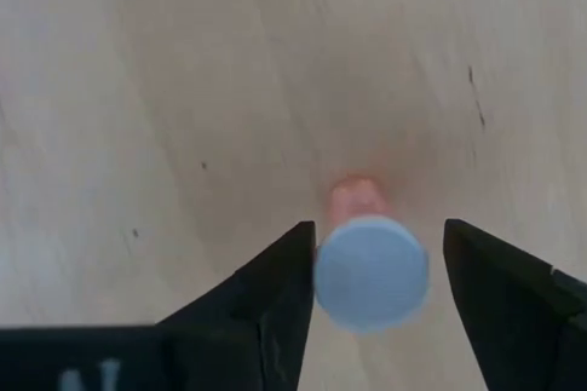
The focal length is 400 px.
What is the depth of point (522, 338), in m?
0.070
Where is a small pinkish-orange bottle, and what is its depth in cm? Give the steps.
Position in the image: (368, 263)
Edge pixels: (317, 254), (426, 254)
Size in pixels = 426 - 317 = 109 px
True size ≈ 2.5 cm
Distance from the camera = focal length * true size / size in pixels = 400 * 2.5 / 109 = 9.2 cm
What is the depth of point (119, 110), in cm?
14.3
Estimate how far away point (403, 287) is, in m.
0.089
